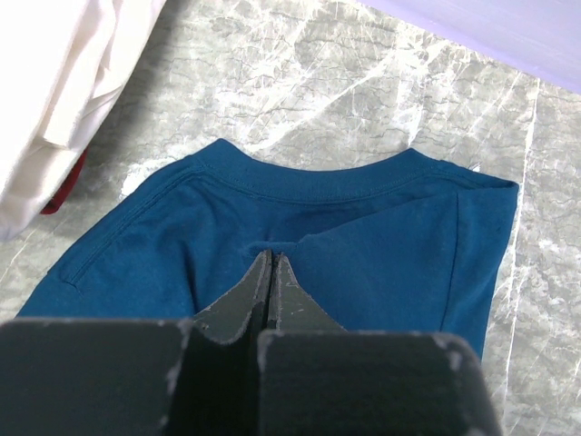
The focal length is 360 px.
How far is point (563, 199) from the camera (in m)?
0.289
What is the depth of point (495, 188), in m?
0.265
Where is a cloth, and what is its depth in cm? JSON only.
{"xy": [394, 242], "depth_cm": 25.2}
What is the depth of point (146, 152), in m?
0.244
